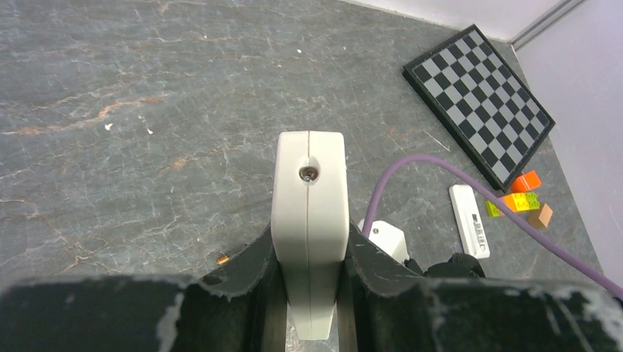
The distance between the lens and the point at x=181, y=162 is 417 mm.
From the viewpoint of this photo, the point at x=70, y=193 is 359 mm away.
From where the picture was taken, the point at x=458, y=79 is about 670 mm away.
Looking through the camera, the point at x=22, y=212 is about 337 mm away.
